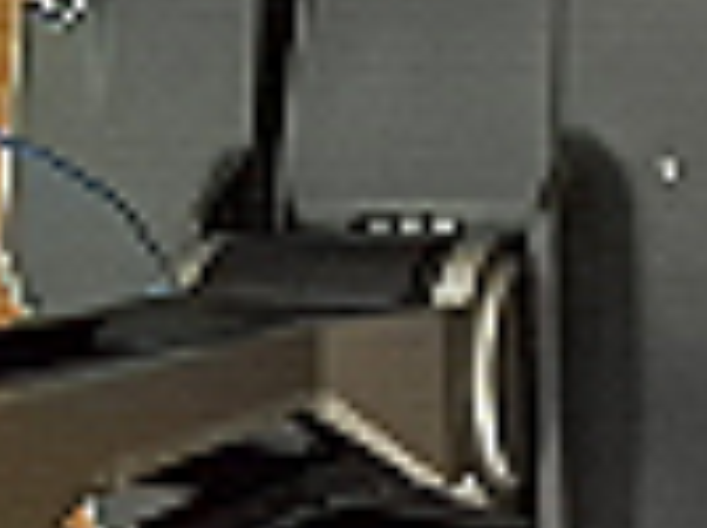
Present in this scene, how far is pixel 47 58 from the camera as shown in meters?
0.676

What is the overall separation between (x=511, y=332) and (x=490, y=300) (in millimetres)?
21

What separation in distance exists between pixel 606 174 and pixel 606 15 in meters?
0.079

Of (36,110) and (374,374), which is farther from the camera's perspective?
(36,110)

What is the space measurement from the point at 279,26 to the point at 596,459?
0.319 m

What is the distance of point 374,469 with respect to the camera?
40.7cm

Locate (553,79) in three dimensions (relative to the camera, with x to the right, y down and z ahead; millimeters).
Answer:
(107, -100, 512)

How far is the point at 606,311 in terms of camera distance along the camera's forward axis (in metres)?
0.458

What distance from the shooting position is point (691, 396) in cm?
44.4

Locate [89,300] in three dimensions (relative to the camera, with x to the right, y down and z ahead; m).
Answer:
(-0.179, 0.025, 0.640)

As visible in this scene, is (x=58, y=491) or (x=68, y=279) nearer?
(x=58, y=491)

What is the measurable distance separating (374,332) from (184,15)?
0.336m

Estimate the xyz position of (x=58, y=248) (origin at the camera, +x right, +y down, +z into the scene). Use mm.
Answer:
(-209, -11, 663)

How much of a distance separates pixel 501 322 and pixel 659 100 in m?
0.138

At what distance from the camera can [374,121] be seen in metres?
0.576

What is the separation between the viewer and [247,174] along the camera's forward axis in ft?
1.915

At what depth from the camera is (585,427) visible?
45.8cm

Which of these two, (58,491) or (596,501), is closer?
(58,491)

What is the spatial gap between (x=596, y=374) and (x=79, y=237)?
36.4 centimetres

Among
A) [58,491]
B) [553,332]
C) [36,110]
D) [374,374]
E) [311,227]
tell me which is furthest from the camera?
[36,110]

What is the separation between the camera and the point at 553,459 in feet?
1.446

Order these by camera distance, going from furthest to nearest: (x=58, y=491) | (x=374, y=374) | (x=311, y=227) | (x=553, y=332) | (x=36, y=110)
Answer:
(x=36, y=110) → (x=311, y=227) → (x=553, y=332) → (x=374, y=374) → (x=58, y=491)

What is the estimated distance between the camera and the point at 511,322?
16.64 inches
